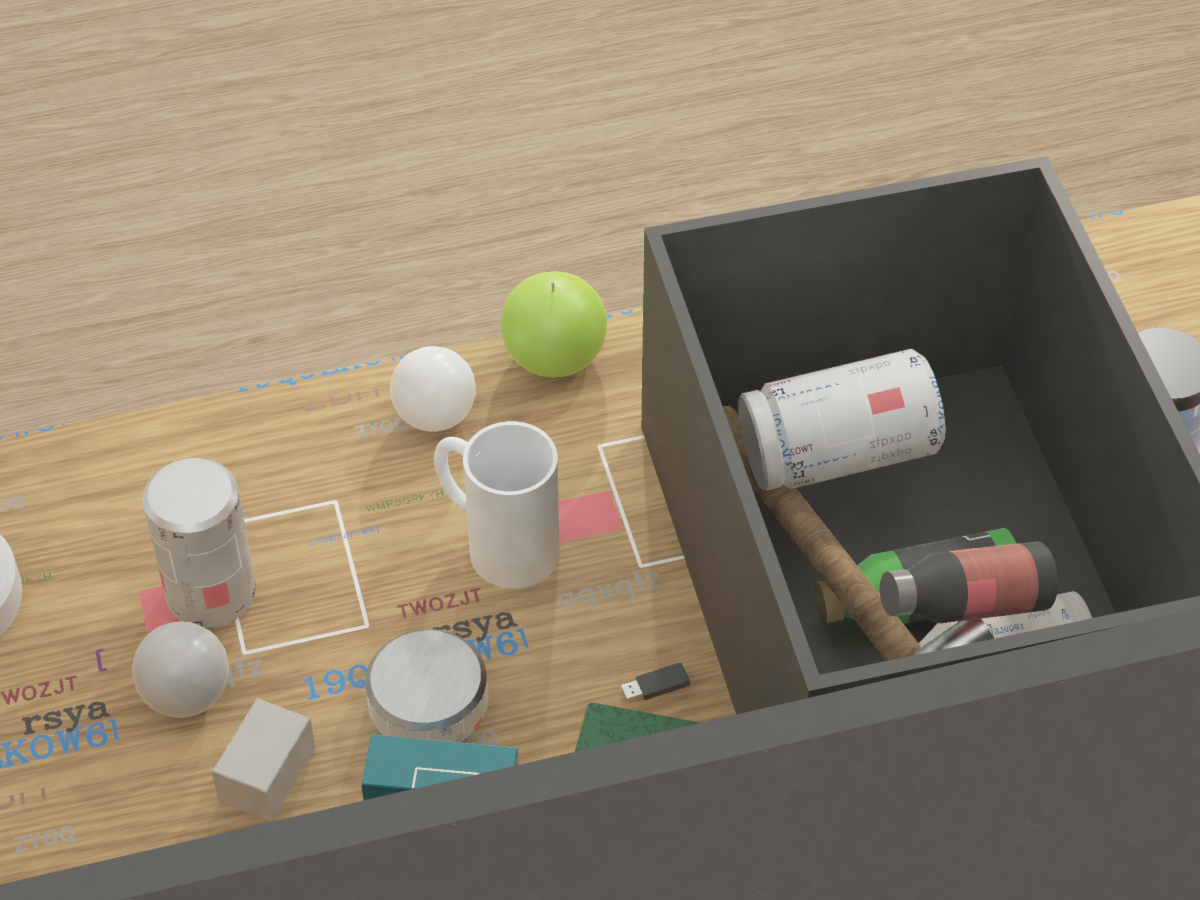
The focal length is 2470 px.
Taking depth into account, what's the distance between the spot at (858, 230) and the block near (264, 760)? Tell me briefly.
Approximately 0.6 m.
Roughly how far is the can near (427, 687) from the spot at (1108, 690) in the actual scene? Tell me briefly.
They're about 0.7 m apart.
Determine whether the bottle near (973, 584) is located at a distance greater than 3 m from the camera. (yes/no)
no
